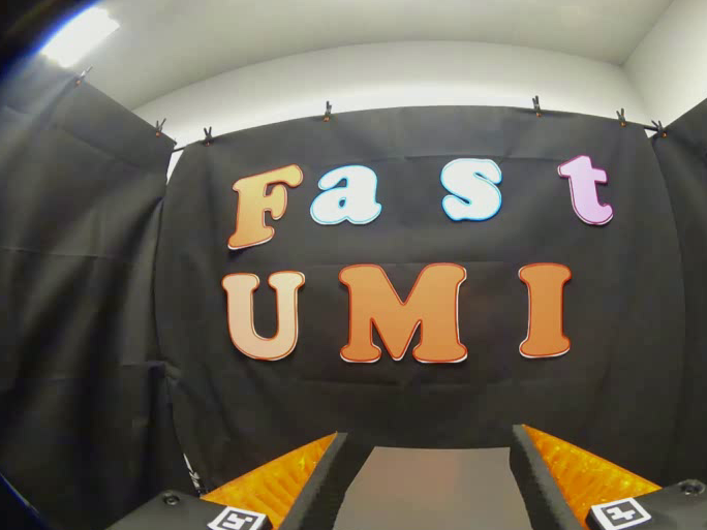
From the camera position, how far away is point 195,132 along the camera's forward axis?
5.327 ft

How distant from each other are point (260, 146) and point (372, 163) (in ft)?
1.776

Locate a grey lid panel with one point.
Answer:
[432, 497]

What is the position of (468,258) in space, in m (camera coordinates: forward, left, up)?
(0.991, -0.348, 0.026)

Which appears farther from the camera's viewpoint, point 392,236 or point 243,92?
point 243,92

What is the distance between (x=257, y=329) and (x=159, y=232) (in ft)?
2.246

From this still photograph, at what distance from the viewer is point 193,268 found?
47.98 inches

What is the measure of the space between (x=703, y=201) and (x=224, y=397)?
1.866 m

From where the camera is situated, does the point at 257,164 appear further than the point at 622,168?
Yes

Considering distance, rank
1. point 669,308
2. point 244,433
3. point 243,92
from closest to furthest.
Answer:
point 669,308 < point 244,433 < point 243,92

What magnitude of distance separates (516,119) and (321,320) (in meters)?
1.151

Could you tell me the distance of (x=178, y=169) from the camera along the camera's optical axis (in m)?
1.426

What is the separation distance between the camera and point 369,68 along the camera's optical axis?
1482mm

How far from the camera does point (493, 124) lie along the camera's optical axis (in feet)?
3.791

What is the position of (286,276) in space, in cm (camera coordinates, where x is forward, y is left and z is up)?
(110.0, 22.0, -3.8)

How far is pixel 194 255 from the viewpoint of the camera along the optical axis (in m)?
1.233

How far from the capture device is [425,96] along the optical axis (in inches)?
52.97

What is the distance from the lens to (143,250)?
117.4 centimetres
